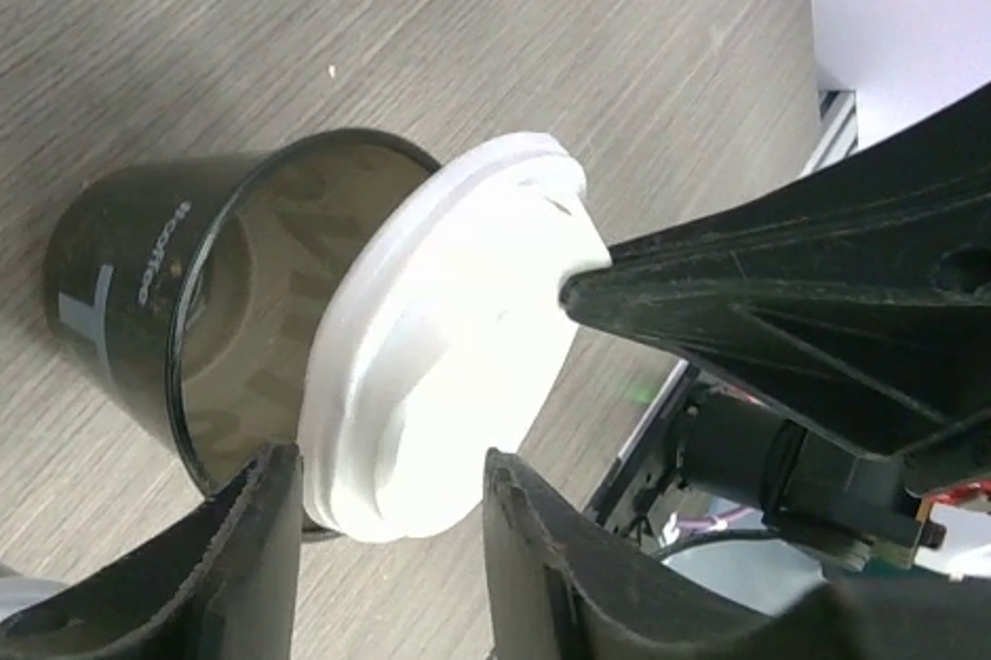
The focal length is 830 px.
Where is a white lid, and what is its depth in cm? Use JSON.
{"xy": [445, 336], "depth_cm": 14.2}
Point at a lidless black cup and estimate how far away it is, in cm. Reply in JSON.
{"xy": [192, 268], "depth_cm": 15.5}
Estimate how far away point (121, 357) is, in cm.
17.6
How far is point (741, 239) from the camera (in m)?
0.16
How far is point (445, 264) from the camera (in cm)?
13.9
